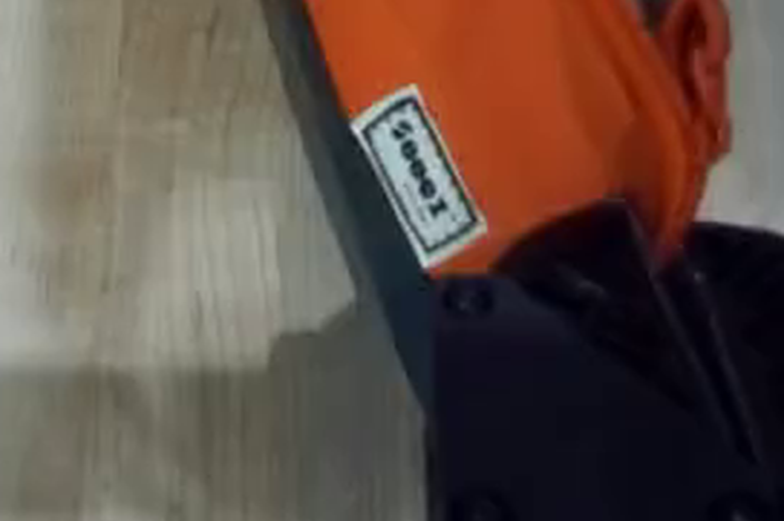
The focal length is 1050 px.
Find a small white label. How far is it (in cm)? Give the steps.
Location: (419, 177)
Edges: (379, 99), (458, 252)
Size in the image = √((458 - 379)² + (252 - 99)²) = 172 px
Real size ≈ 3.5 cm
Depth = focal length × real size / size in the image = 1050 × 3.5 / 172 = 21.4 cm
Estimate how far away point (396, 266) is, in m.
0.276
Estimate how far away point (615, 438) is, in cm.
13.4
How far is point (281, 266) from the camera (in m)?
0.269
